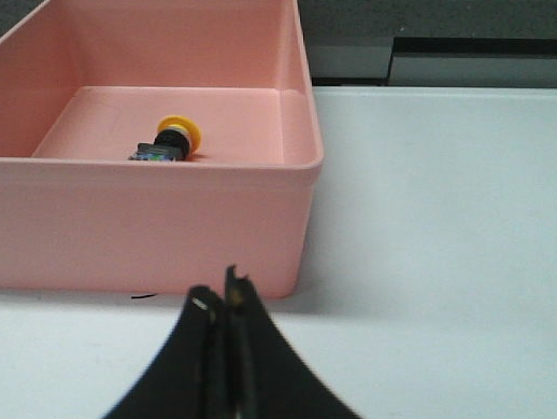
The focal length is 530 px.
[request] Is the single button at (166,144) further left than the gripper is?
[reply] Yes.
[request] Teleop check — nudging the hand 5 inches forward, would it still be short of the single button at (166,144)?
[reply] Yes.
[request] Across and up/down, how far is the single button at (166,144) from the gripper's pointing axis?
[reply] 1.7 inches left; 2.0 inches down.
